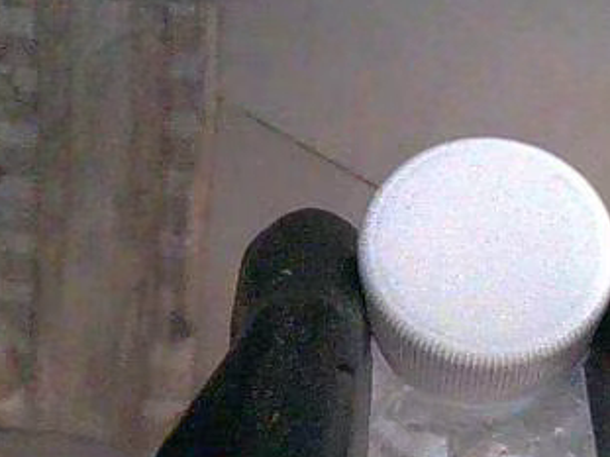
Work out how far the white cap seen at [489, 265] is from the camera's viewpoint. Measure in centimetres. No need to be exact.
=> 8
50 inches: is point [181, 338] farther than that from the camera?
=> nope
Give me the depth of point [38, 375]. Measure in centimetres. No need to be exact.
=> 83
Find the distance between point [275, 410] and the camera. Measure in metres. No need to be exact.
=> 0.06
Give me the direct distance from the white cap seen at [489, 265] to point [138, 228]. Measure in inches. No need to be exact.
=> 28
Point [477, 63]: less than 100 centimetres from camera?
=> yep
